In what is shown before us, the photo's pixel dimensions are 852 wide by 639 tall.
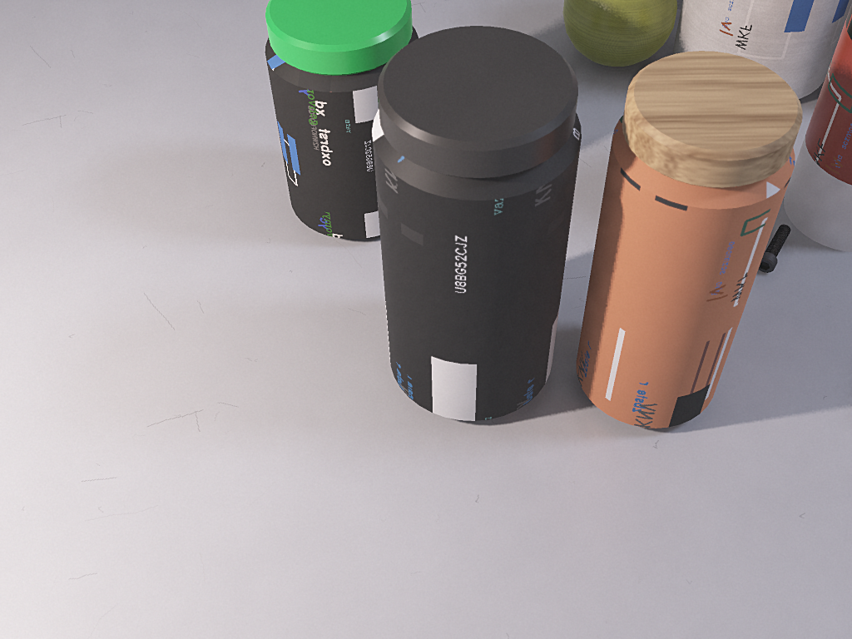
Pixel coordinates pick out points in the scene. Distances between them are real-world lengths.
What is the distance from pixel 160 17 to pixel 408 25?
0.264 m

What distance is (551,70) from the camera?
0.323m

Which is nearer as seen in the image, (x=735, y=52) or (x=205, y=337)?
(x=205, y=337)

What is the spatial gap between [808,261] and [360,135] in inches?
8.78

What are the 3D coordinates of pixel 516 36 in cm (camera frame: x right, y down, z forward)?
(3.1, -9.7, 33.6)

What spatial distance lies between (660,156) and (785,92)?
0.048 metres

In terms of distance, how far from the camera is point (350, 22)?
0.409 m

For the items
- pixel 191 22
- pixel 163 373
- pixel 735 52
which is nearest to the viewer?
pixel 163 373

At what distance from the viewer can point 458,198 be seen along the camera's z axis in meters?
0.313

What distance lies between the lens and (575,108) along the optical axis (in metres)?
0.317

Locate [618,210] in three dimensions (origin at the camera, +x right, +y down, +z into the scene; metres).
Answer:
(0.066, -0.037, 0.334)

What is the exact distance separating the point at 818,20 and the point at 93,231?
15.13 inches

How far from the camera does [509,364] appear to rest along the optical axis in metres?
0.384

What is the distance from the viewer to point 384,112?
31.4 centimetres

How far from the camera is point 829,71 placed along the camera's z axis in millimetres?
438

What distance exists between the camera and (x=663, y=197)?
31.3 cm

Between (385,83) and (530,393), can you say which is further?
(530,393)
